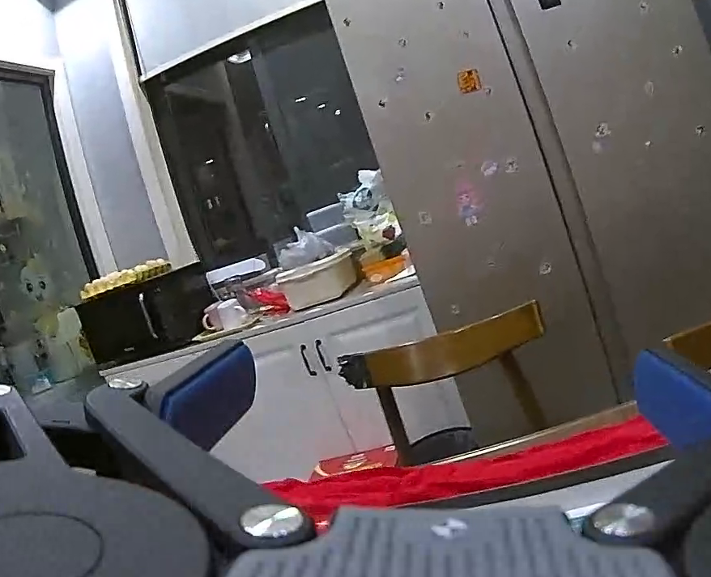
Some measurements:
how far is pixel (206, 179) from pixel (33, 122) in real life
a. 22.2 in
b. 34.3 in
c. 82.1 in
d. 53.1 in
b. 34.3 in
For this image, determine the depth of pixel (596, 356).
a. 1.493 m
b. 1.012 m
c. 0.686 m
a. 1.493 m
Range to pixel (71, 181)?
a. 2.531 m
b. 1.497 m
a. 2.531 m
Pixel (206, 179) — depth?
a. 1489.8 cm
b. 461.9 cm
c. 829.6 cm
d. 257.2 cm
d. 257.2 cm
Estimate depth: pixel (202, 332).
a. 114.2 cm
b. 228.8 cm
b. 228.8 cm
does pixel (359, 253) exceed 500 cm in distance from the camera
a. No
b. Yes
a. No
